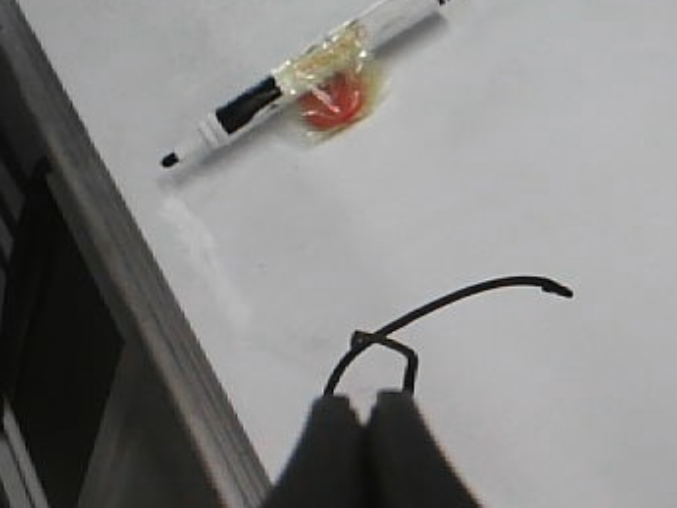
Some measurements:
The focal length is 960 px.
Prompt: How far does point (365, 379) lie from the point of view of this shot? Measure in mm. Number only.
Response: 357

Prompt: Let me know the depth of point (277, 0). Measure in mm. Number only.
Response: 439

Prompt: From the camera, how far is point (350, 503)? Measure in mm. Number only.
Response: 87

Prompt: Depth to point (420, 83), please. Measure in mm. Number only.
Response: 398

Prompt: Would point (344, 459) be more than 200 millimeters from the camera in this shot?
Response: Nope.

